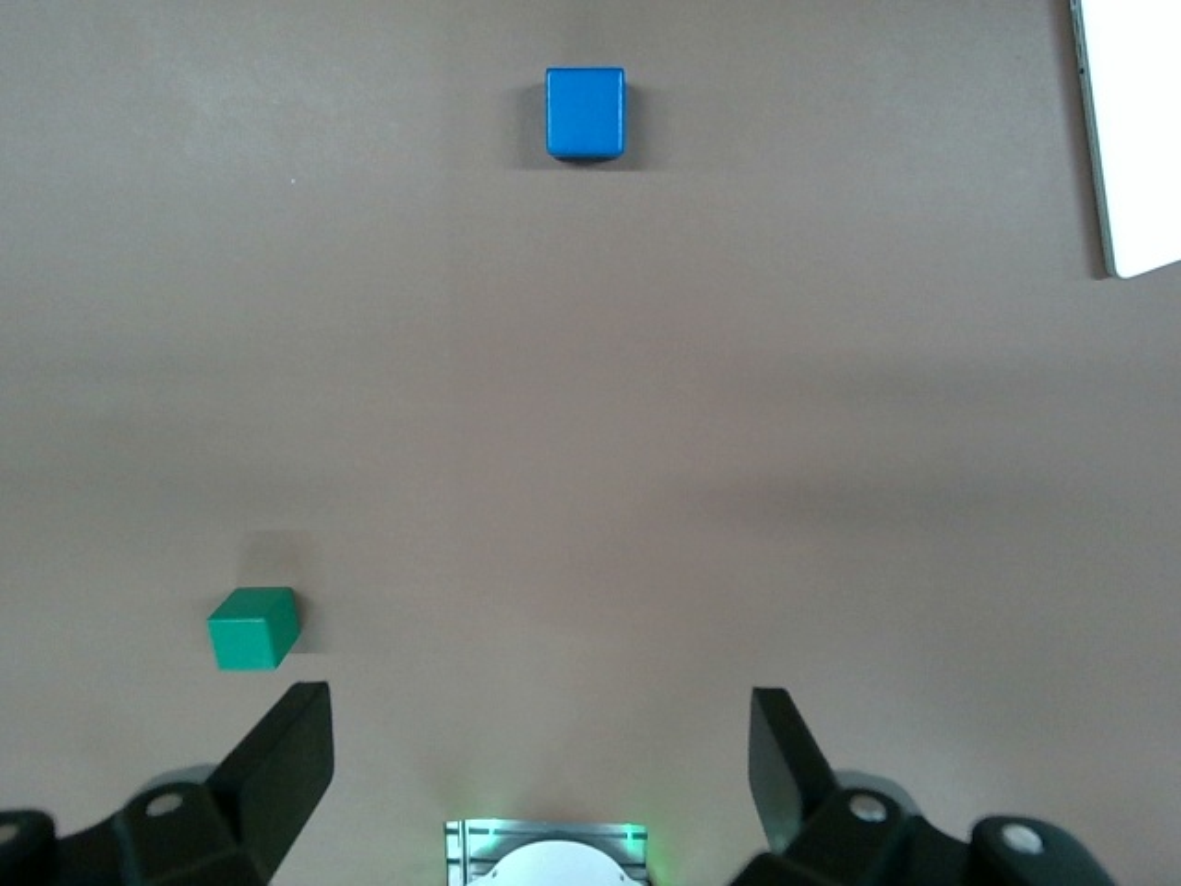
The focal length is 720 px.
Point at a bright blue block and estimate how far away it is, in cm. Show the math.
Location: (584, 96)
Edges: (585, 69), (585, 159)
Apparent size = 159 - 69 = 90 px
Real size ≈ 5.2 cm
Depth = focal length × real size / apparent size = 720 × 5.2 / 90 = 41.6 cm
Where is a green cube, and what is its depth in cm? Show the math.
Location: (255, 622)
Edges: (209, 628), (299, 628)
Apparent size = 299 - 209 = 90 px
Real size ≈ 7.0 cm
Depth = focal length × real size / apparent size = 720 × 7.0 / 90 = 56.0 cm
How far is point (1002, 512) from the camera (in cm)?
58.4
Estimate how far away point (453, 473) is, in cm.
57.3
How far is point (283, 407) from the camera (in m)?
0.556
